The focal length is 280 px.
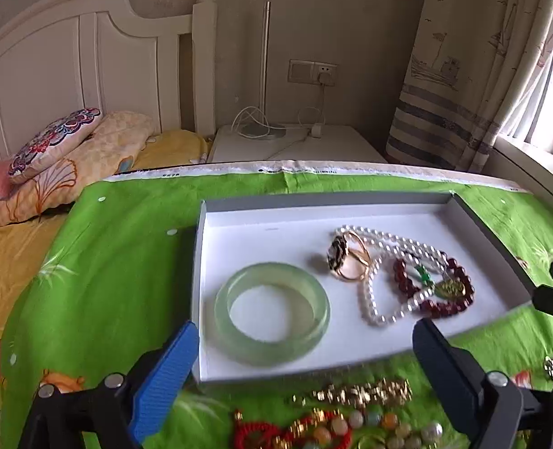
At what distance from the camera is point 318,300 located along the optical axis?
0.597 feet

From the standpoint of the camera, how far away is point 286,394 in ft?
0.476

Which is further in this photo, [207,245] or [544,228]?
[544,228]

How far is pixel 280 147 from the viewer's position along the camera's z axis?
0.806m

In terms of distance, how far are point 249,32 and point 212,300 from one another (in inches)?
36.69

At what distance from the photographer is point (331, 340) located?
0.175 m

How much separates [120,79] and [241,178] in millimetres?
827

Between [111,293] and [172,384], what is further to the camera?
[111,293]

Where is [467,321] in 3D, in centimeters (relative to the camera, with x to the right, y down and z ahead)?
(15.8, 7.9, 18.0)

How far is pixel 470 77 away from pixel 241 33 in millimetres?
742

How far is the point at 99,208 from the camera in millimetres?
300

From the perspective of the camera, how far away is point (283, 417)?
134mm

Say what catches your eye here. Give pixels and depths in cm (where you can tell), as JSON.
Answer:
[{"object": "pearl strand", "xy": [380, 284]}, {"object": "gold ring", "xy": [349, 257]}, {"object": "shallow white tray", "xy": [235, 239], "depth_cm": 25.3}, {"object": "gold chain", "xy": [361, 392]}, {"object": "pale green bangle", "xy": [272, 313]}]

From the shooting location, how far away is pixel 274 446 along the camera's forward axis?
11.5 cm

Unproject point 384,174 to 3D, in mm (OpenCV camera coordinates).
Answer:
(154, -74, 377)

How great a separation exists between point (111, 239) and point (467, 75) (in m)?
0.907

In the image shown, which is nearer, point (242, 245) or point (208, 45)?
point (242, 245)

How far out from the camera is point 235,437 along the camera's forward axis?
0.121 meters
